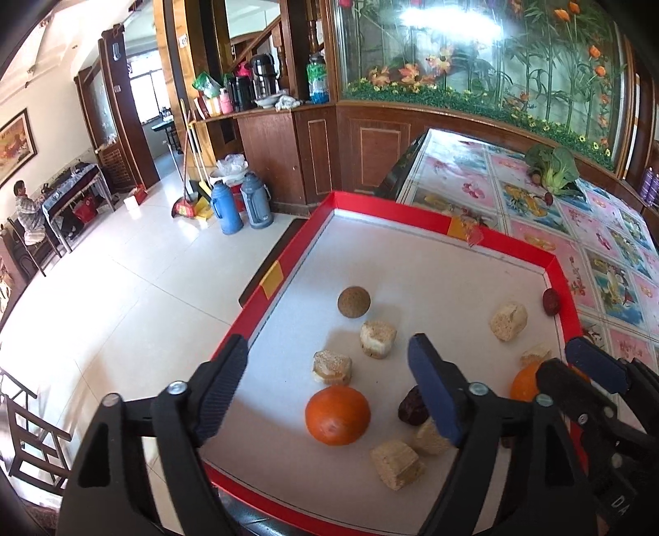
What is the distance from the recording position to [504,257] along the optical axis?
8.51 inches

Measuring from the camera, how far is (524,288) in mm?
192

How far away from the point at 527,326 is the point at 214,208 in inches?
63.66

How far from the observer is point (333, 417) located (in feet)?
0.345

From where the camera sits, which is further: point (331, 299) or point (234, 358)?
point (331, 299)

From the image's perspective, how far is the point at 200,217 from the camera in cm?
182.6

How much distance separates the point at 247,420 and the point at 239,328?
59mm

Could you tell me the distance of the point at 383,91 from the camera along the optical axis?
1070 mm

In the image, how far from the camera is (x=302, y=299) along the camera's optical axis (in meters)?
0.191

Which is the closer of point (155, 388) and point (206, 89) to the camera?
point (155, 388)

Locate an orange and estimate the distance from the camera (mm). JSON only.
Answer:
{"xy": [338, 414], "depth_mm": 106}

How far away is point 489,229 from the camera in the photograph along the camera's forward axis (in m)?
0.210

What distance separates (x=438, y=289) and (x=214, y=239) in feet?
5.420

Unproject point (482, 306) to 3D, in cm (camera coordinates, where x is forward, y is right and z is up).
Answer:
(18.1, 13.0, -2.8)

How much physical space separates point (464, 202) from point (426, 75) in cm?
112.6

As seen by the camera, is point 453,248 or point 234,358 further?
point 453,248

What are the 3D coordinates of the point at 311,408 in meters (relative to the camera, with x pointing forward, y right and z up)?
(0.112, -0.008, -0.068)

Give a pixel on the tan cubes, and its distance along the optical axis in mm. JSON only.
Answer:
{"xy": [378, 339], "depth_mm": 149}

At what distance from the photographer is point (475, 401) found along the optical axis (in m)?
0.062
